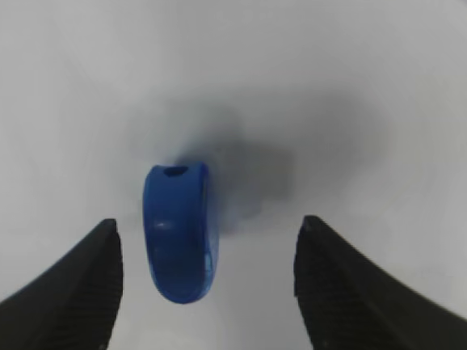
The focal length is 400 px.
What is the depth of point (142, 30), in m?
0.128
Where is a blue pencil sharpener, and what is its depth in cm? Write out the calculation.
Pixel: (178, 230)
Opposite edges: (174, 165), (188, 303)
Apparent size = √((188 - 174)² + (303 - 165)²) = 139 px
Physical size ≈ 4.3 cm
Distance = focal length × physical size / apparent size = 400 × 4.3 / 139 = 12.4 cm
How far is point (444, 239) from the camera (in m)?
0.150
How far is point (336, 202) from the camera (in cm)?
14.7
